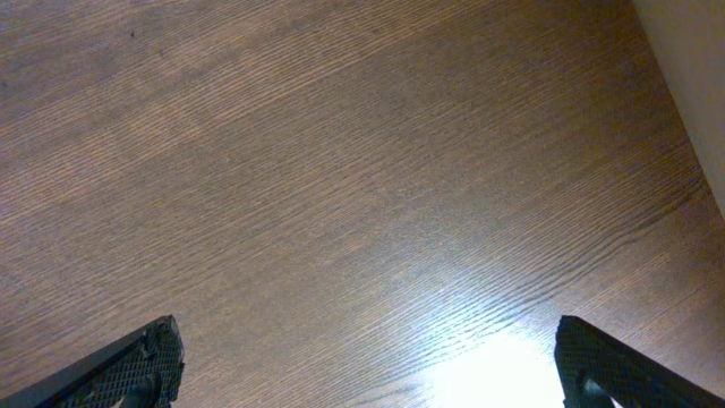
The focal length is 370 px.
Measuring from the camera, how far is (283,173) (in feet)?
0.990

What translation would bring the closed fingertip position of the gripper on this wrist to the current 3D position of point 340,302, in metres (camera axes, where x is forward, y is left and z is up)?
(0.214, 0.016, -0.049)

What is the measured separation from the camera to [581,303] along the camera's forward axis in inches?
13.83

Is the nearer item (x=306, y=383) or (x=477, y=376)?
(x=306, y=383)

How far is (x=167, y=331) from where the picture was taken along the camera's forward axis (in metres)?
0.088

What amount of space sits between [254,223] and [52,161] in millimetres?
154

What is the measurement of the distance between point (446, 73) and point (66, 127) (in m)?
0.309

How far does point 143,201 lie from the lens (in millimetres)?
282

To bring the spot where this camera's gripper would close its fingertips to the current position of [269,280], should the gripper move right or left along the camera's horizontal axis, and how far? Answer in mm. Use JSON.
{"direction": "left", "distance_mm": 73}

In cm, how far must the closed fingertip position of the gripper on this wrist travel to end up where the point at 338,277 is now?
21.7

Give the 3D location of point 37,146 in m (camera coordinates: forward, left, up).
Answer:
(0.270, 0.238, 0.041)

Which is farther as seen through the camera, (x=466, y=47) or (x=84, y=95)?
(x=466, y=47)

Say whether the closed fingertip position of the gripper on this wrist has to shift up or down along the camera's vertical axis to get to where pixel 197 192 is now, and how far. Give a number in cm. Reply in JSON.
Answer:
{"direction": "up", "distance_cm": 4.3}

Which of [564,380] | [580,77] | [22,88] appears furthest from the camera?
[580,77]

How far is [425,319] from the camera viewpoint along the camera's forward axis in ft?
1.058

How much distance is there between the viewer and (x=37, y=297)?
269mm

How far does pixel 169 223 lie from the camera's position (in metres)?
0.285

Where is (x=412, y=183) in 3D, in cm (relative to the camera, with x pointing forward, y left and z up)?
(32.2, -4.7, 1.7)

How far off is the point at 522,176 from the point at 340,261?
0.186 m

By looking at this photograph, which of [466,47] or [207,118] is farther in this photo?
[466,47]

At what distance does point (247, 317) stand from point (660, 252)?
40.5cm

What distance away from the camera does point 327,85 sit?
0.309 m

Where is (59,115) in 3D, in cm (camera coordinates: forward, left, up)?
(27.2, 22.4, 6.6)

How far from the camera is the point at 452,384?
0.327 metres

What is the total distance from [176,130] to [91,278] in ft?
0.421

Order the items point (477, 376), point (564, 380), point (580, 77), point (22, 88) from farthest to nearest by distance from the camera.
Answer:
point (580, 77) > point (477, 376) > point (22, 88) > point (564, 380)

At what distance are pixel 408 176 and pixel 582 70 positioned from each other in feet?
0.679
